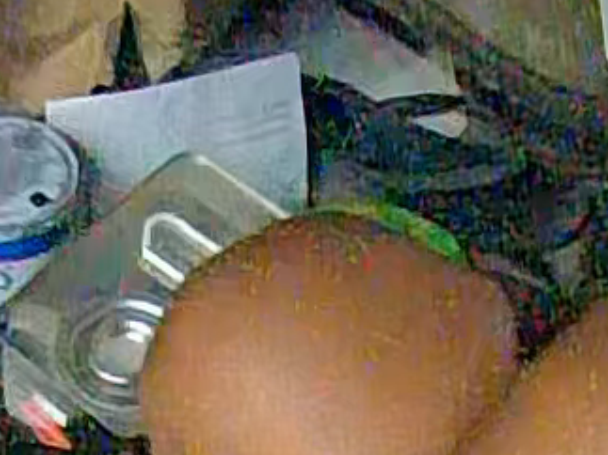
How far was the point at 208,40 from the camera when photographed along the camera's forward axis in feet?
2.777

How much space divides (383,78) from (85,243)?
0.981 feet

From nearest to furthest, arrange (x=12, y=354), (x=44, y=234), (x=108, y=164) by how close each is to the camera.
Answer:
1. (x=12, y=354)
2. (x=44, y=234)
3. (x=108, y=164)

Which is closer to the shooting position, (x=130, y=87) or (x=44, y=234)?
(x=44, y=234)

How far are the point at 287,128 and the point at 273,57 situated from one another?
7.7cm

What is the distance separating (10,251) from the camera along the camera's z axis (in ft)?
2.535

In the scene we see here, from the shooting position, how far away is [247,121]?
0.904m

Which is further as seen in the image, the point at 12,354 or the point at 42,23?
the point at 42,23

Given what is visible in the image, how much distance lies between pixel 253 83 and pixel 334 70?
66 mm

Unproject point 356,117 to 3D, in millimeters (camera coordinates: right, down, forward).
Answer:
(42, -90, 964)

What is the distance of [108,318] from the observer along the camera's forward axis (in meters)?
0.614

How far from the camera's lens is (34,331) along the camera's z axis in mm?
597

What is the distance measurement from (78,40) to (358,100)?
24.1 cm

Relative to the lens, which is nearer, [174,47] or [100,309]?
[100,309]

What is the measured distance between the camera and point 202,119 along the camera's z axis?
2.929 ft

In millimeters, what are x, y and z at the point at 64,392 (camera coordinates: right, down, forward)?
(-120, 83, 590)

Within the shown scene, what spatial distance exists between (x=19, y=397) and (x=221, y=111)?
34.5 cm

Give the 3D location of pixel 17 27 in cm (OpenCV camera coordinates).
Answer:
(-20.6, -14.4, 83.5)

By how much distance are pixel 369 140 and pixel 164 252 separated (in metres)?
0.377

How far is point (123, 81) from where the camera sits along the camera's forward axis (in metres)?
0.870

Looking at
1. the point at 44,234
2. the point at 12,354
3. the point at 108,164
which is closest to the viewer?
the point at 12,354

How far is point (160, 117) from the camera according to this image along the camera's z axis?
2.865ft

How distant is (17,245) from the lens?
30.17 inches
